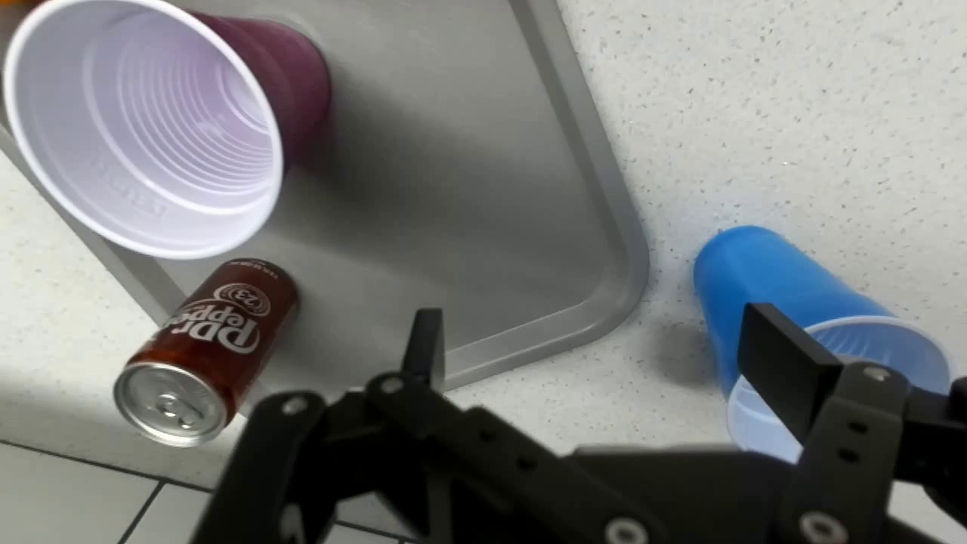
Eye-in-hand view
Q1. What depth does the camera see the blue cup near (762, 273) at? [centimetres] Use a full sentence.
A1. Looking through the camera, the blue cup near (762, 273) is about 27 centimetres away.

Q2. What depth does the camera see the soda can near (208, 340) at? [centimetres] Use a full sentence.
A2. Looking through the camera, the soda can near (208, 340) is about 28 centimetres away.

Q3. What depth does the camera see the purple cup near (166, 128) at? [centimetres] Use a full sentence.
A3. Looking through the camera, the purple cup near (166, 128) is about 24 centimetres away.

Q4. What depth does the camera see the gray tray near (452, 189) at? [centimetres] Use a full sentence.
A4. Looking through the camera, the gray tray near (452, 189) is about 32 centimetres away.

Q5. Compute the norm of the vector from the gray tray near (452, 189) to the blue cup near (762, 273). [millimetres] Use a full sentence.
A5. Taking depth into account, the gray tray near (452, 189) and the blue cup near (762, 273) are 169 millimetres apart.

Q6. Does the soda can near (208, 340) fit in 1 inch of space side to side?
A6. no

